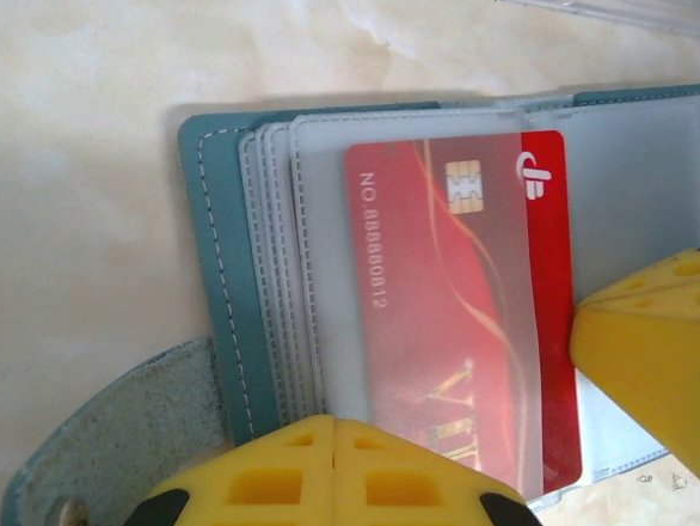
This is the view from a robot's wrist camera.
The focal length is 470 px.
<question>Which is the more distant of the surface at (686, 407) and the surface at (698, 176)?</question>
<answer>surface at (698, 176)</answer>
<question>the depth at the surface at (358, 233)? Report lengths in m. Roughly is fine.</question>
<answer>0.09</answer>
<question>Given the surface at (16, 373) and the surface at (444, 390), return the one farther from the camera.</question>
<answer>surface at (444, 390)</answer>
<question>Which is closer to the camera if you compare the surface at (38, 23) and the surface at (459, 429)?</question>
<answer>surface at (38, 23)</answer>
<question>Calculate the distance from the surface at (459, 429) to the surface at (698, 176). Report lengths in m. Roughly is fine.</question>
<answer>0.10</answer>
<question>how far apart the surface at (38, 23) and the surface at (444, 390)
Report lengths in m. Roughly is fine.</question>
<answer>0.10</answer>
